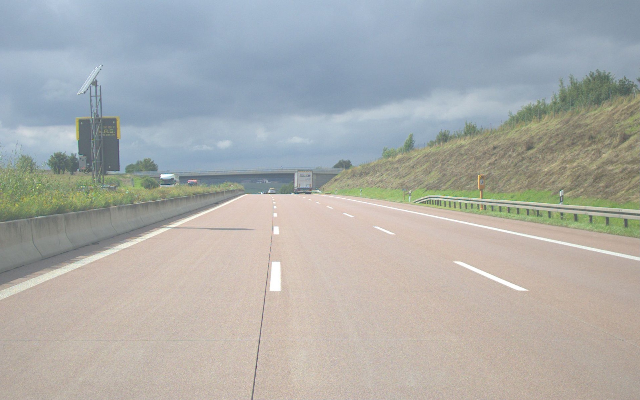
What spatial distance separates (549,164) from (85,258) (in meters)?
60.1

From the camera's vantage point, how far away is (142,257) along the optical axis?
22595mm

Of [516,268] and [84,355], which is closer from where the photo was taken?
[84,355]

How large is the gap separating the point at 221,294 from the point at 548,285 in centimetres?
502

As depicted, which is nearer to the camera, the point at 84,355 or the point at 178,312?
the point at 84,355

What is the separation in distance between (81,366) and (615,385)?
4263 mm

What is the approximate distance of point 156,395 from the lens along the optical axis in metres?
8.06

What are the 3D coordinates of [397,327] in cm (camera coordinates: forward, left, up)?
(1187, -83, -136)

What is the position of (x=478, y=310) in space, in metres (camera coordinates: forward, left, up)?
(13.56, -1.90, -1.35)

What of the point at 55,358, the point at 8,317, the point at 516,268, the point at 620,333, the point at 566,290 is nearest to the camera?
the point at 55,358

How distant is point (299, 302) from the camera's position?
1438 cm

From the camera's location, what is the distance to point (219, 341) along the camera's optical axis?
35.5 feet

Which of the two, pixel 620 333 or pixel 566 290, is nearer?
pixel 620 333

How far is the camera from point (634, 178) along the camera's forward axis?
178 feet

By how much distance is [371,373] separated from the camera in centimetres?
916

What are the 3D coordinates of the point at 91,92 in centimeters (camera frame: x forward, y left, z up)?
(3942, 781, 356)

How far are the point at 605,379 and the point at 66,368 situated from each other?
14.1ft

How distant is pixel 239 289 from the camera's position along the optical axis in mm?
16015

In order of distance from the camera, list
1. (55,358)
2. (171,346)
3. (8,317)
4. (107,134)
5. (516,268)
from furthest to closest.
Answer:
(107,134)
(516,268)
(8,317)
(171,346)
(55,358)

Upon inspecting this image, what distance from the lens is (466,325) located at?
12.2 metres

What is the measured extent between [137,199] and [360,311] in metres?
25.4

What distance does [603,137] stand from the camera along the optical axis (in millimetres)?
71035

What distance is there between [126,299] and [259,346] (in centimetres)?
451
